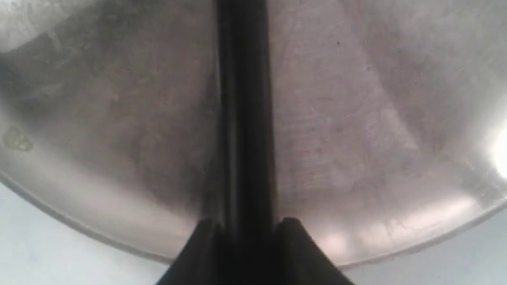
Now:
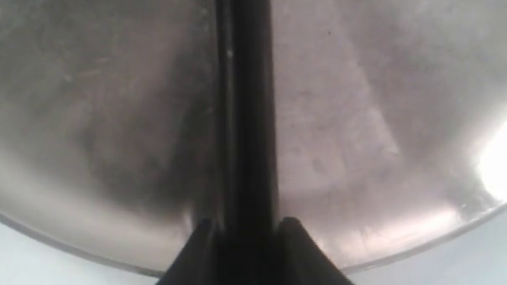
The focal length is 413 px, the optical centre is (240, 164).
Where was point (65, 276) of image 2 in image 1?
[118, 273]
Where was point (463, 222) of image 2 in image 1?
[484, 210]
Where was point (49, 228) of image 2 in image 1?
[105, 227]
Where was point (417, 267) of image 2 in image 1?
[443, 257]
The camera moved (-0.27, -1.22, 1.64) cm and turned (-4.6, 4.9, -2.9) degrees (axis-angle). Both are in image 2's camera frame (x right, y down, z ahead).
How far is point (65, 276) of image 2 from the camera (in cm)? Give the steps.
Match in image 1: (118, 273)
Lens distortion: small
Corrected for the turn = (118, 273) rotated by (4.6, -4.9, 2.9) degrees = (76, 234)
Disparity in y = 234 − 276 = -42 px
Pixels from centre = 234 − 164 = 70 px
Depth = (focal length × move down − pixels from centre × move ahead) / disparity = (413 × (-1.22) − 70 × 1.64) / (-42) = (-503.86 − 114.8) / (-42) = -618.66 / (-42) = 14.7 cm
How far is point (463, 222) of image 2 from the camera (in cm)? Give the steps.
Match in image 1: (484, 210)
Lens distortion: small
Corrected for the turn = (484, 210) rotated by (4.6, -4.9, 2.9) degrees = (435, 186)
Disparity in y = 186 − 222 = -36 px
Pixels from centre = 186 − 164 = 22 px
Depth = (focal length × move down − pixels from centre × move ahead) / disparity = (413 × (-1.22) − 22 × 1.64) / (-36) = (-503.86 − 36.08) / (-36) = -539.94 / (-36) = 15.0 cm
